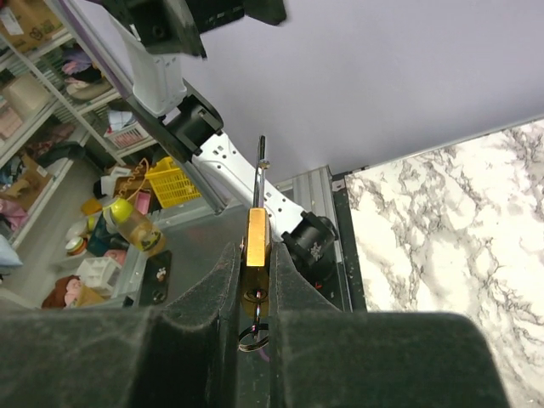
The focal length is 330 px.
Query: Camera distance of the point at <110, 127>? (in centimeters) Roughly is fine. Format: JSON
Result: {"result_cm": 228}
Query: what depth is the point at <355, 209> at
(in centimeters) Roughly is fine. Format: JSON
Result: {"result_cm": 70}
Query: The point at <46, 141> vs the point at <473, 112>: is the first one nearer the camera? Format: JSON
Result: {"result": false}
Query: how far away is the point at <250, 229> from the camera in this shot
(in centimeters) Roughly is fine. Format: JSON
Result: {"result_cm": 13}
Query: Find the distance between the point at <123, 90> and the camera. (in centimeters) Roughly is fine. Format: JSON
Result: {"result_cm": 65}
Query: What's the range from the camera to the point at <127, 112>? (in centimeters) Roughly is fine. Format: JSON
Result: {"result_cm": 224}
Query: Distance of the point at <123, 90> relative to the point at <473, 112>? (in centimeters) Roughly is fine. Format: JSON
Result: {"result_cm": 72}
